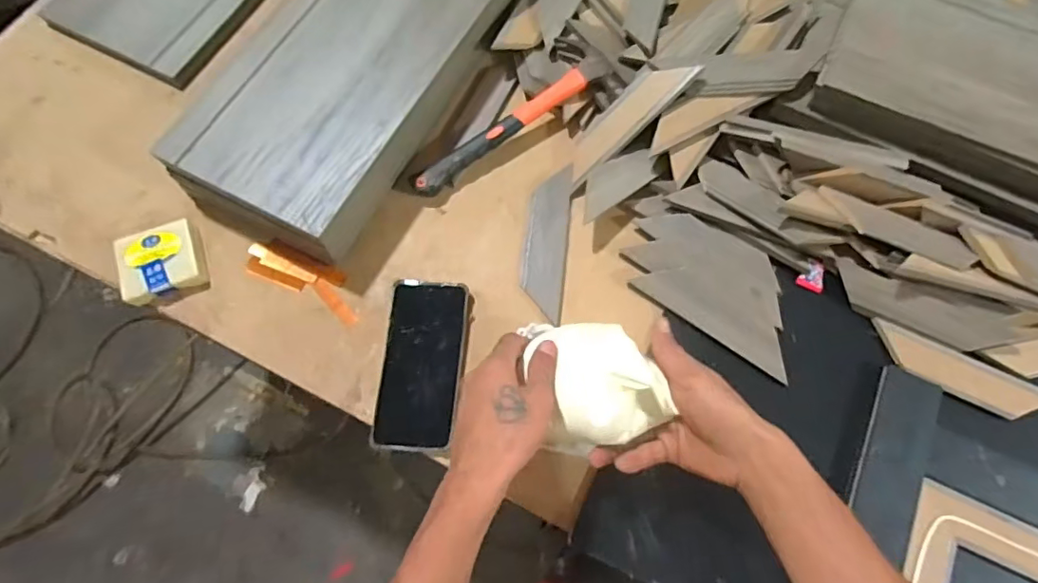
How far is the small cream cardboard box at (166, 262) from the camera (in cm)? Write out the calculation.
Edge pixels: (118, 284), (203, 258)
Physical size across the line of sight ≈ 9.1 cm
Size in pixels = √((203 - 118)² + (284 - 258)²) = 89 px
Focal length ≈ 550 px
Depth = focal length · physical size / size in pixels = 550 · 9.1 / 89 = 56.2 cm
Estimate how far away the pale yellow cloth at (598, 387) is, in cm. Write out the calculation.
Edge pixels: (522, 368), (658, 368)
Physical size across the line of sight ≈ 10.8 cm
Size in pixels = 658 - 522 = 136 px
Depth = focal length · physical size / size in pixels = 550 · 10.8 / 136 = 43.7 cm
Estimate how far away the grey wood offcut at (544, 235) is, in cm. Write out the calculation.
Edge pixels: (566, 165), (553, 323)
Physical size across the line of sight ≈ 17.3 cm
Size in pixels = √((566 - 553)² + (323 - 165)²) = 159 px
Depth = focal length · physical size / size in pixels = 550 · 17.3 / 159 = 59.8 cm
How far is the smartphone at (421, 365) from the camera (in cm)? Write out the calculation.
Edge pixels: (435, 282), (409, 451)
Physical size across the line of sight ≈ 17.0 cm
Size in pixels = √((435 - 409)² + (451 - 282)²) = 171 px
Depth = focal length · physical size / size in pixels = 550 · 17.0 / 171 = 54.7 cm
